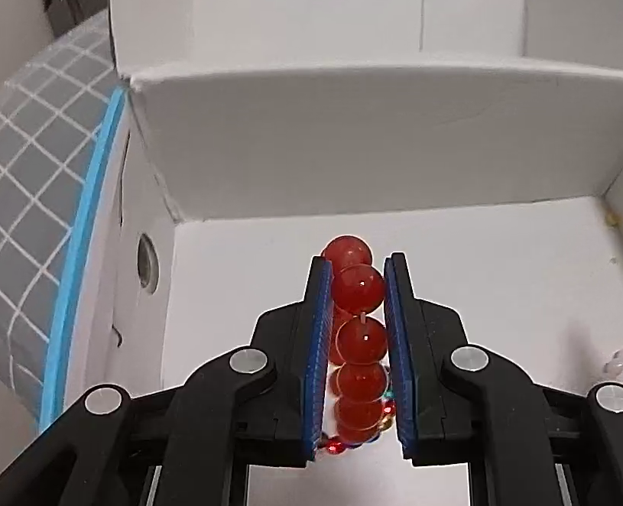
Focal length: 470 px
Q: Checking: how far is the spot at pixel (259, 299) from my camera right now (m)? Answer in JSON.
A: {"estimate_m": 0.284}
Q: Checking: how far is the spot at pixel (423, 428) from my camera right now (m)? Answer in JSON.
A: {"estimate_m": 0.069}
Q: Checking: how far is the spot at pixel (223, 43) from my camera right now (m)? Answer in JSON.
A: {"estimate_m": 0.407}
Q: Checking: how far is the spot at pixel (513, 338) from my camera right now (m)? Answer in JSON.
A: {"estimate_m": 0.266}
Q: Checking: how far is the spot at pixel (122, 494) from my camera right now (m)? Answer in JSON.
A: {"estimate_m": 0.062}
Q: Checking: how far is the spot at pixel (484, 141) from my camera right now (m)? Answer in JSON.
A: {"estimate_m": 0.262}
